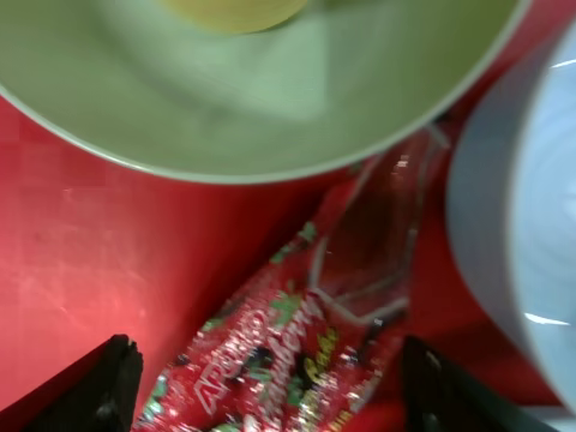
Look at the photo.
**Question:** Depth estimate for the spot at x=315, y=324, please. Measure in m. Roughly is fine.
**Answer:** 0.12 m

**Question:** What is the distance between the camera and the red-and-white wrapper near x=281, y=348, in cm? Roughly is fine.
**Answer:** 12 cm

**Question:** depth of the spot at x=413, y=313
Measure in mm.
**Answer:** 128 mm

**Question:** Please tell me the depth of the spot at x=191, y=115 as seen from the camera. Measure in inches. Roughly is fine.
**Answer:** 4 in

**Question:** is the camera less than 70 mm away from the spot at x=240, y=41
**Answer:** No

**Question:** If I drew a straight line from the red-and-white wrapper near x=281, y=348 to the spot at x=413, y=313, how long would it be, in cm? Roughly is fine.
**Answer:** 4 cm

